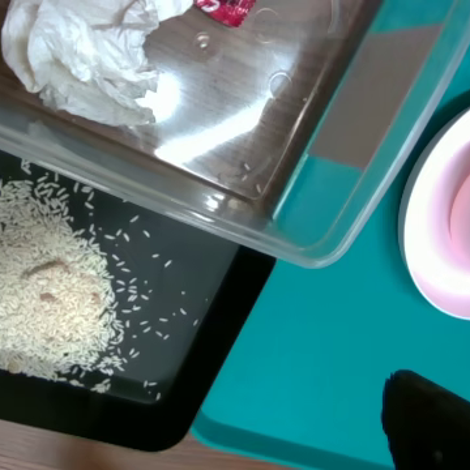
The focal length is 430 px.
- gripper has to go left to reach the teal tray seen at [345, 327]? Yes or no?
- no
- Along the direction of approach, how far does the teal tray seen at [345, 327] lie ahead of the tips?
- 21.2 centimeters or so.
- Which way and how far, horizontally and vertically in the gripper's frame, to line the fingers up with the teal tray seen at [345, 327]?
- Go 13.5 centimeters right and 15.0 centimeters down.
